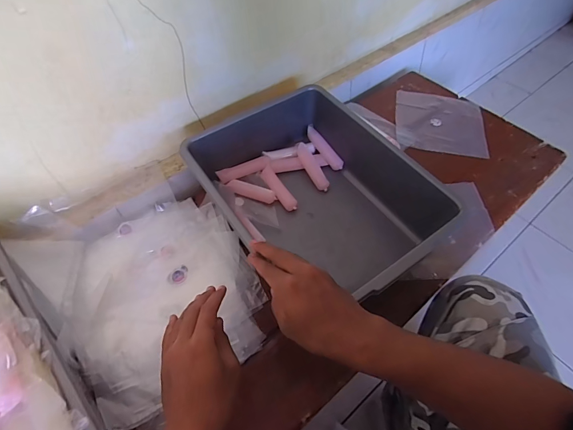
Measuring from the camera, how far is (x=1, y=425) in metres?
0.32

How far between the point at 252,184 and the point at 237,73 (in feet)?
0.70

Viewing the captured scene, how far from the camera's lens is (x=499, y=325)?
412mm

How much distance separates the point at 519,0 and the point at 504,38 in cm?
12.1

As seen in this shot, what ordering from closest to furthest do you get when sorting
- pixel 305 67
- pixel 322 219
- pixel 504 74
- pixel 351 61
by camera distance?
1. pixel 322 219
2. pixel 305 67
3. pixel 351 61
4. pixel 504 74

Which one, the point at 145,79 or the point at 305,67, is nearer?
the point at 145,79

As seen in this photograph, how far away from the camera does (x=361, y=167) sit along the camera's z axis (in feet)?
2.12

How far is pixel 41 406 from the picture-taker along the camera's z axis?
33.4cm

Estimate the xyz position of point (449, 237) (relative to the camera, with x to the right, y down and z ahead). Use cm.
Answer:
(29.1, 3.9, 60.4)

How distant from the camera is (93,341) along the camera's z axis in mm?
489

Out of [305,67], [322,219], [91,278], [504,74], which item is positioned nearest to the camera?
[91,278]

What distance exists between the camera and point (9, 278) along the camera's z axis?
0.43 metres

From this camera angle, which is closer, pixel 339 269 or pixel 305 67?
pixel 339 269

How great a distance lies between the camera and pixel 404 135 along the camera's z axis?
29.44 inches

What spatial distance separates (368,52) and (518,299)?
685 mm

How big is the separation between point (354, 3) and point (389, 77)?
0.807 feet

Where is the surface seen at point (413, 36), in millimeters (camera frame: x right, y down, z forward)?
(357, -501, 919)

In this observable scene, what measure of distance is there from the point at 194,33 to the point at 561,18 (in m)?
1.88

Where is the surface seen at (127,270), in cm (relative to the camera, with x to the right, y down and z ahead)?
(-25.8, 8.8, 54.5)

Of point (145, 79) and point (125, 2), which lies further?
point (145, 79)

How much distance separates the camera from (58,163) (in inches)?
20.76

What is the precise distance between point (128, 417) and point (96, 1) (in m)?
0.54

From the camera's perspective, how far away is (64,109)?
48.2cm
